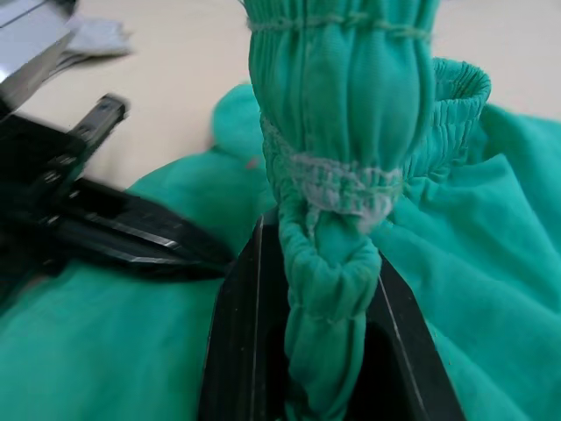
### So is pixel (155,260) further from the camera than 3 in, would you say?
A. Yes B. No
A

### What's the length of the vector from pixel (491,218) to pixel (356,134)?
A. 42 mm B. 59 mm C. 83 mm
C

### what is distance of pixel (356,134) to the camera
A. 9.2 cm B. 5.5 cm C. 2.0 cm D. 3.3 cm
B

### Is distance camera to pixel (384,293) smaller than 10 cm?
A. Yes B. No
A

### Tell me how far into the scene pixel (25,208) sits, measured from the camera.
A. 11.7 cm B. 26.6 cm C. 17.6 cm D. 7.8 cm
A

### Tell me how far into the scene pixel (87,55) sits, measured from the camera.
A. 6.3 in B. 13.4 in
B

